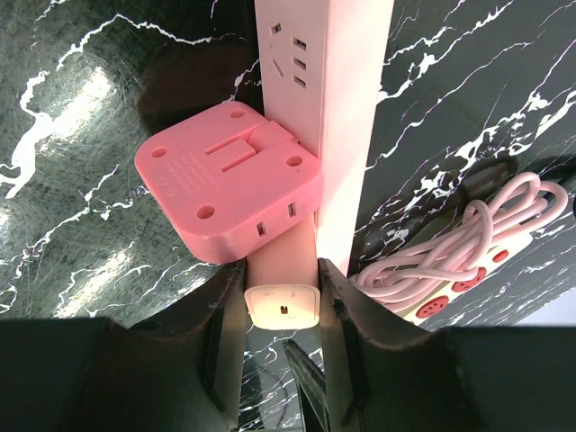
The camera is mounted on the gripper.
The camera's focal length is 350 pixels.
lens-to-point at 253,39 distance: 5.5 in.
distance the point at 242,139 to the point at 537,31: 7.0 in.
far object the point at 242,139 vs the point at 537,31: The point at 537,31.
